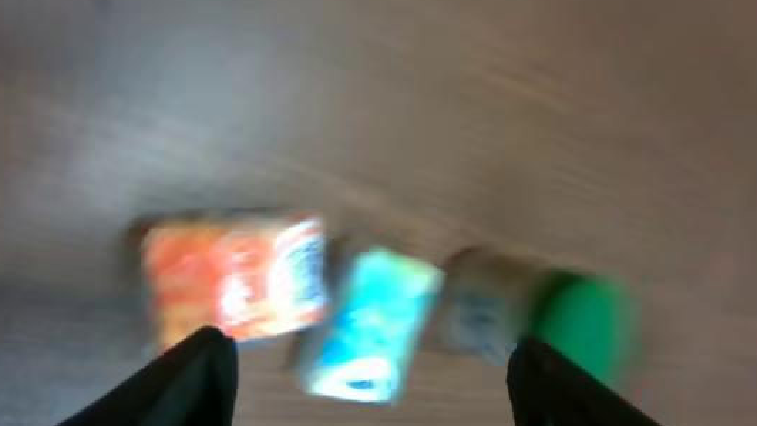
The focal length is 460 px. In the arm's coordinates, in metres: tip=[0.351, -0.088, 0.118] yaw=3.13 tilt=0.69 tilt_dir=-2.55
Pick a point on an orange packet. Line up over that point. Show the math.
Orange packet: at (236, 275)
Spot straight below the gripper: (218, 256)
Offset right in the image ~ 0.006 m
Offset up in the image ~ -0.009 m
Image right, in the arm's axes = (cos(yaw), sin(yaw)) = (cos(3.13), sin(3.13)) = (-1.000, 0.012)
Image up, in the arm's axes = (-sin(yaw), cos(yaw)) = (-0.012, -1.000)
Move = offset right * image right + offset up * image up = 0.006 * (-1.000, 0.012) + (-0.009) * (-0.012, -1.000) = (-0.006, 0.009) m
Goal = tip + move = (0.351, -0.088) + (-0.006, 0.009) = (0.345, -0.079) m
Distance to move = sqrt((-0.006)**2 + 0.009**2) = 0.011 m
Lined up before moving (within 0.02 m)? 0.011 < 0.02, so yes
